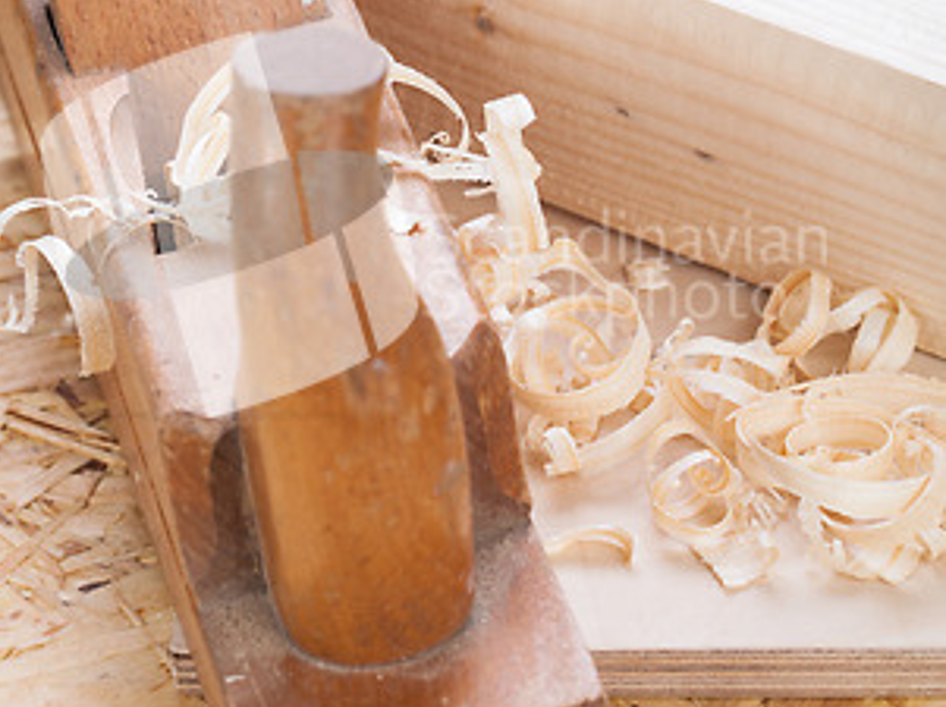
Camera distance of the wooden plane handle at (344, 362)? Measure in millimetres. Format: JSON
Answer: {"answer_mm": 491}
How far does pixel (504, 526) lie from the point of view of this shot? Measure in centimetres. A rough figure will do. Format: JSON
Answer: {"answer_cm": 54}
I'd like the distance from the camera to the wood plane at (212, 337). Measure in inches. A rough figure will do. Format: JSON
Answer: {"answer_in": 21}
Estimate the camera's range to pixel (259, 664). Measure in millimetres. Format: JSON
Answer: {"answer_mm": 525}
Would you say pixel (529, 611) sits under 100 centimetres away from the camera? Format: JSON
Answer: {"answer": true}
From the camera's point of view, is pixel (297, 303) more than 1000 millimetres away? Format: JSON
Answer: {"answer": false}
